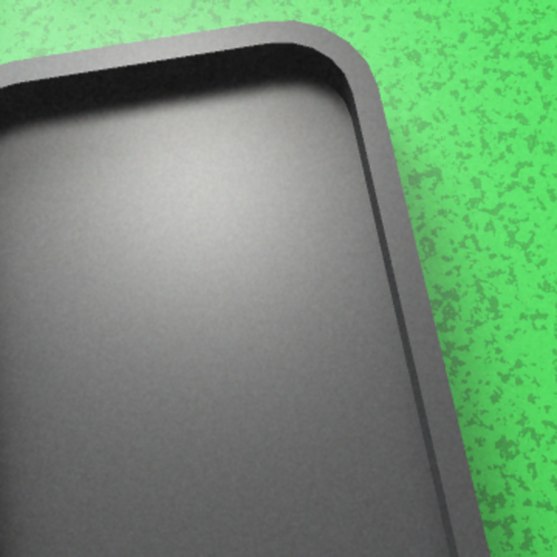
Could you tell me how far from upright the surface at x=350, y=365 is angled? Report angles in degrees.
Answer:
90
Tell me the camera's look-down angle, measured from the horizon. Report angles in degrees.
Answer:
69
